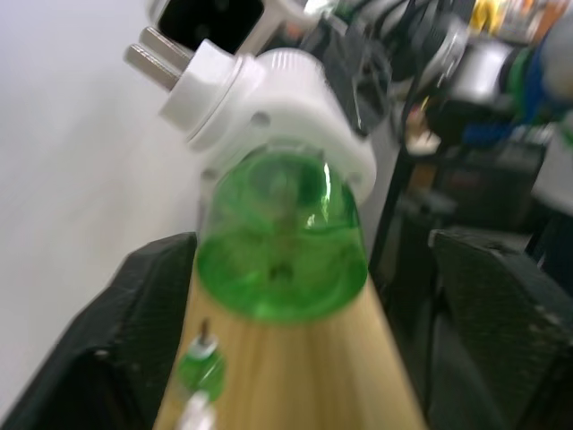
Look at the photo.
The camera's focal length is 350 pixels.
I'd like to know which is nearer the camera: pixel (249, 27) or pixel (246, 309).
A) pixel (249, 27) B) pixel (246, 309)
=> B
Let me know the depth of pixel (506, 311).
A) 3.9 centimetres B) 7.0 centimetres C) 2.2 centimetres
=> B
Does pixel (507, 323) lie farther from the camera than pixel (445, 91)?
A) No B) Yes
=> A
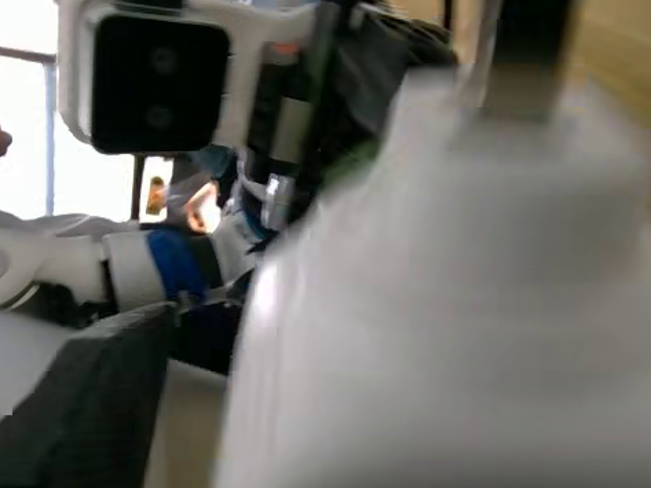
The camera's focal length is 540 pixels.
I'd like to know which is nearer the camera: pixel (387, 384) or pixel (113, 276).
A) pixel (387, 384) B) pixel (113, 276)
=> A
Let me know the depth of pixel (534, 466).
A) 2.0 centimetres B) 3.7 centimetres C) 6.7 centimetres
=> C
